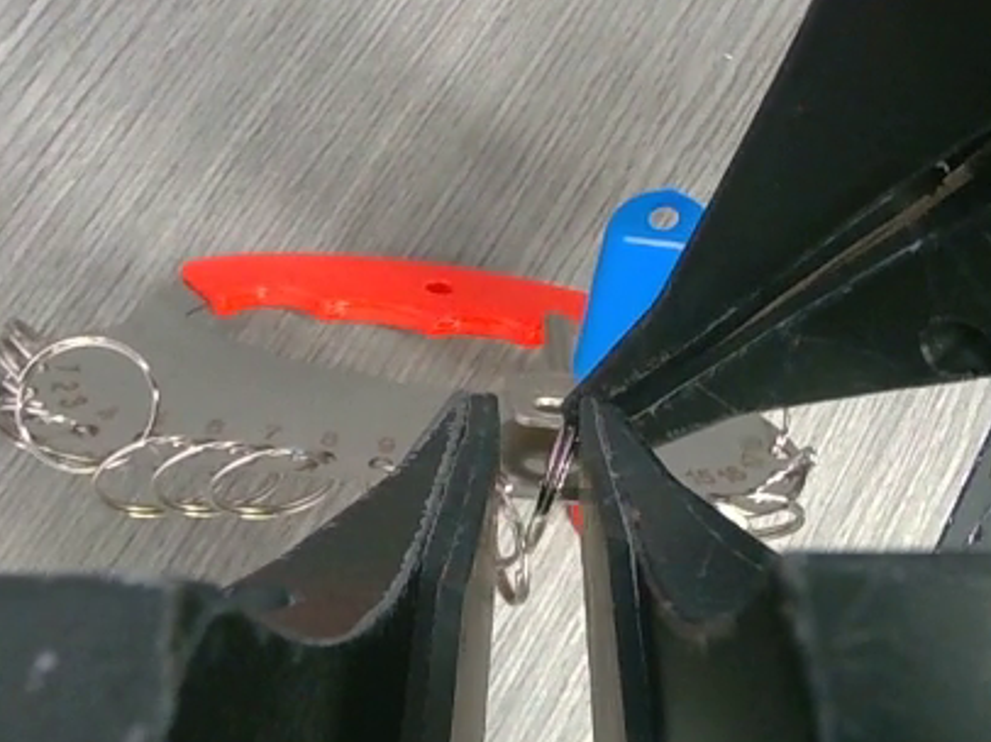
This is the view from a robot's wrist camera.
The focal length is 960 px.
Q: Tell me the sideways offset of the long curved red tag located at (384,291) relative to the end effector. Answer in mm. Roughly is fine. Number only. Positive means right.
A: -37
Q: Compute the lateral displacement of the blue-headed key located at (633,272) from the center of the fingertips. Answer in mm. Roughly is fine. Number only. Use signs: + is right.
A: 16
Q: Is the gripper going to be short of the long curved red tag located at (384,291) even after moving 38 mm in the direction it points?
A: Yes
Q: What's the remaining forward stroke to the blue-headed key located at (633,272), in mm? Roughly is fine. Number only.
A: 25
